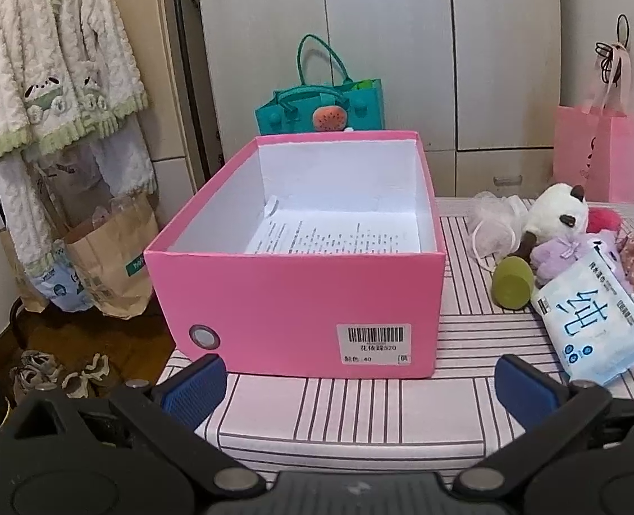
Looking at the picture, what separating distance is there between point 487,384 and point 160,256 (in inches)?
9.98

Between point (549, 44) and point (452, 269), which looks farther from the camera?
point (549, 44)

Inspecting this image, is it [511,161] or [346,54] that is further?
[511,161]

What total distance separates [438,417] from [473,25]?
1.117 metres

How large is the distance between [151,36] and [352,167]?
1.047 meters

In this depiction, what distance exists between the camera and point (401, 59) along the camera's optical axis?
1070mm

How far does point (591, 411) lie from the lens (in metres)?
0.073

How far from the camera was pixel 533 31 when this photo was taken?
0.983m

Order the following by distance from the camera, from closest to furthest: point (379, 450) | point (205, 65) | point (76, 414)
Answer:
point (76, 414) → point (379, 450) → point (205, 65)

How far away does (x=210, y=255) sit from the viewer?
0.268 metres

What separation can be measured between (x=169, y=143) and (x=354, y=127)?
27.39 inches

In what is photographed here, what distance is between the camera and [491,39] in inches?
39.86

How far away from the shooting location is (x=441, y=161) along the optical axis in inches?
48.03

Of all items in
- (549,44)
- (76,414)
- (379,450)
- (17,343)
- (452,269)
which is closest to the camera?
(76,414)

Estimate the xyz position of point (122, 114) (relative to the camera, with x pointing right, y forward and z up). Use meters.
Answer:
(-0.594, 1.121, 0.427)

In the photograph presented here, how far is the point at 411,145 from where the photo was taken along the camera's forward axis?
1.584 ft

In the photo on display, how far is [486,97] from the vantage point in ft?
3.621

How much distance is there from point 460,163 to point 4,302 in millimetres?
1773

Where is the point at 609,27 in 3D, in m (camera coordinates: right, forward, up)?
(0.709, 0.735, 0.581)

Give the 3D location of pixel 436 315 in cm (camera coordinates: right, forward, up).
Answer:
(7.7, 26.3, -3.8)

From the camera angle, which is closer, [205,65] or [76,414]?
[76,414]

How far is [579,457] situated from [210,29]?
125.3 centimetres

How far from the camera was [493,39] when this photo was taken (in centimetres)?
101.2
